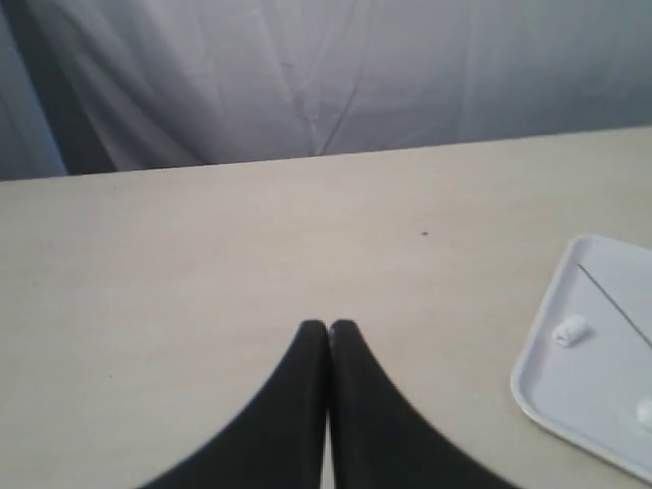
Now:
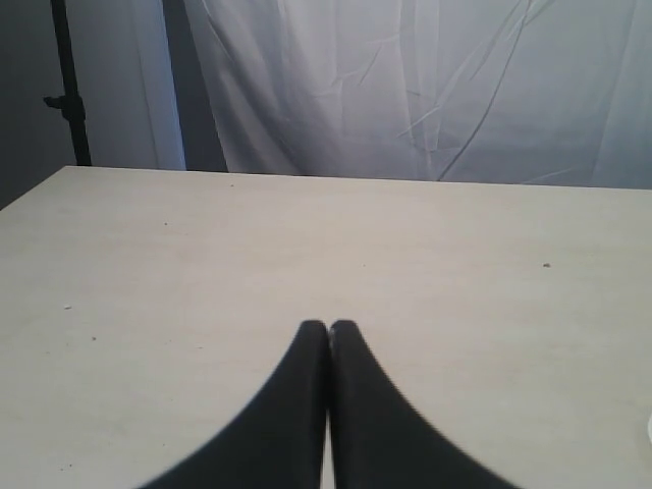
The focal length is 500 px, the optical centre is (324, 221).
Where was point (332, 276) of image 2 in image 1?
[232, 275]
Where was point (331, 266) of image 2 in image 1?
[229, 264]
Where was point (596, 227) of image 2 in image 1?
[462, 183]
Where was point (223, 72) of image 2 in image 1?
[82, 59]
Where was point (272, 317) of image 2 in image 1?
[178, 330]
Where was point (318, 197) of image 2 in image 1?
[207, 188]
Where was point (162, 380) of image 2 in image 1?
[76, 420]
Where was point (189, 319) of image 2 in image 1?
[94, 349]
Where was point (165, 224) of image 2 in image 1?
[49, 246]
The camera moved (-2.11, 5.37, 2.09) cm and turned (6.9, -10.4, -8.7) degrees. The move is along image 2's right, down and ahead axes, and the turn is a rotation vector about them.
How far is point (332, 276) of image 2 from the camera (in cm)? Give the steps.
In image 1: (232, 275)
Lens distortion: small
Without the rotation = (232, 275) rotated by (-6.9, 10.4, 8.7) degrees = (311, 328)
Disparity in y = 328 − 276 = 52 px
Pixels from centre = 328 − 221 = 107 px
Depth = (focal length × move down − pixels from centre × move ahead) / disparity = (500 × 5.37 − 107 × 2.09) / 52 = (2685 − 223.63) / 52 = 2461.37 / 52 = 47.3 cm
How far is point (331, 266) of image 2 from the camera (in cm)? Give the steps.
In image 1: (229, 264)
Lens distortion: small
Without the rotation = (229, 264) rotated by (-6.9, 10.4, 8.7) degrees = (310, 316)
Disparity in y = 316 − 266 = 50 px
Pixels from centre = 316 − 221 = 95 px
Depth = (focal length × move down − pixels from centre × move ahead) / disparity = (500 × 5.37 − 95 × 2.09) / 50 = (2685 − 198.55) / 50 = 2486.45 / 50 = 49.7 cm
